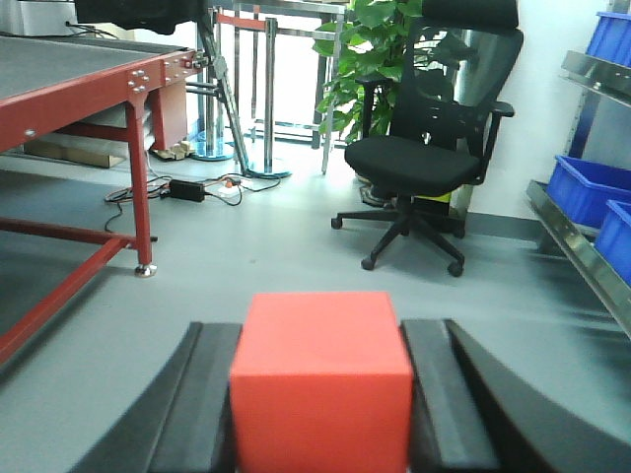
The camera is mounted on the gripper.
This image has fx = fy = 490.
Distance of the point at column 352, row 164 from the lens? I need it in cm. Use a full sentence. The distance from the camera to the point at column 352, row 164 is 200.1 cm.
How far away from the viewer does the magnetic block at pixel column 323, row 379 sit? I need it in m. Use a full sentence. The magnetic block at pixel column 323, row 379 lies at roughly 0.086 m from the camera.
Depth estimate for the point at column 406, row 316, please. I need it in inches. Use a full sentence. Measured from the camera, the point at column 406, row 316 is 70.6 in away.
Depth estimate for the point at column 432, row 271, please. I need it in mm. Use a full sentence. The distance from the camera to the point at column 432, row 271 is 2106 mm.
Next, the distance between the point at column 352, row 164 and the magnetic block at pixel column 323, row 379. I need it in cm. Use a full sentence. The straight-line distance between the point at column 352, row 164 and the magnetic block at pixel column 323, row 379 is 193.7 cm.
